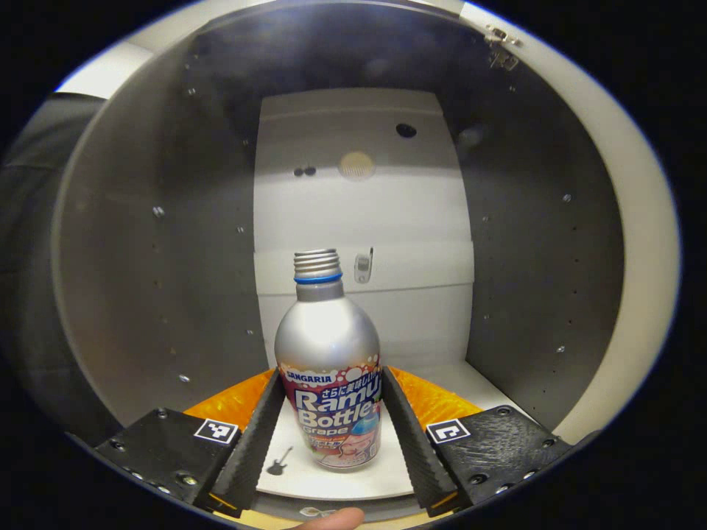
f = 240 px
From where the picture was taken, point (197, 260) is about 7.5 inches away.
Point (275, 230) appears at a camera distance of 12.5 inches.
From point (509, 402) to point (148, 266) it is 15.7 inches.
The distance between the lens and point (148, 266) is 4.9 inches.
